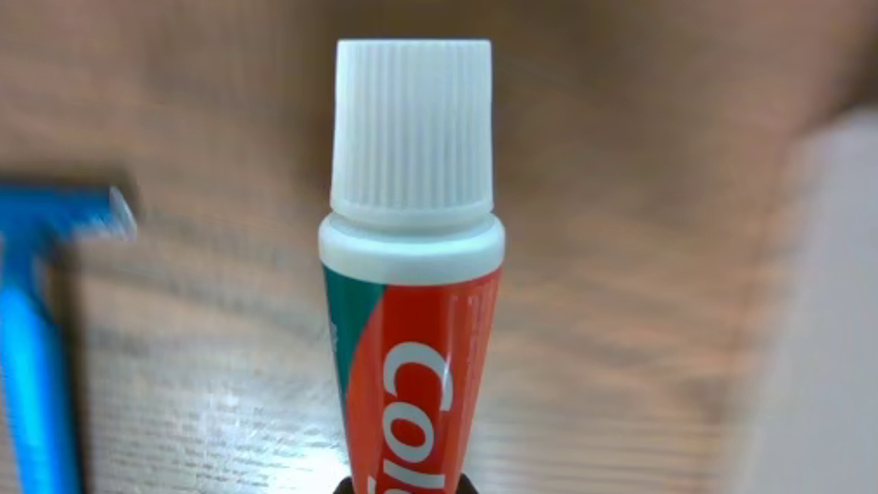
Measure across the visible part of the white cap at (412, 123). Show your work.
True size ≈ 1.9 cm
Edges: (412, 40), (412, 226)
Size in the image = 226 − 40 = 186 px
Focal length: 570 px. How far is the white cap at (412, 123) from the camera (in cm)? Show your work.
Distance from the camera = focal length × true size / size in the image = 570 × 1.9 / 186 = 5.8 cm
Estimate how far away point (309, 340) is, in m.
0.151
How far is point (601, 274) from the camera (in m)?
0.149
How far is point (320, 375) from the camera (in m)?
0.153
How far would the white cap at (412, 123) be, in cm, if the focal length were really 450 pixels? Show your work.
Distance from the camera = focal length × true size / size in the image = 450 × 1.9 / 186 = 4.6 cm
